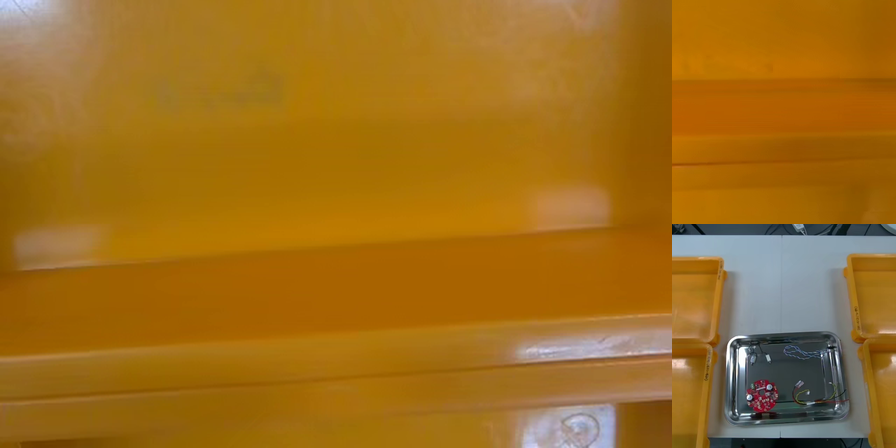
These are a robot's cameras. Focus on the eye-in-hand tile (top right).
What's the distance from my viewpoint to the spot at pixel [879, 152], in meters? 0.222 meters
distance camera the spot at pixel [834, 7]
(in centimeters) 25.1 centimeters
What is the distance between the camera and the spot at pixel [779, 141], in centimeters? 20.7 centimeters
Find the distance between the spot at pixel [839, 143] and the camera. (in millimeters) 215 millimeters
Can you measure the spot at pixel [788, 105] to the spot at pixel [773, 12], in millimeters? 57 millimeters
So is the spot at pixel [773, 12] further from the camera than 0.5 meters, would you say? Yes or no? No
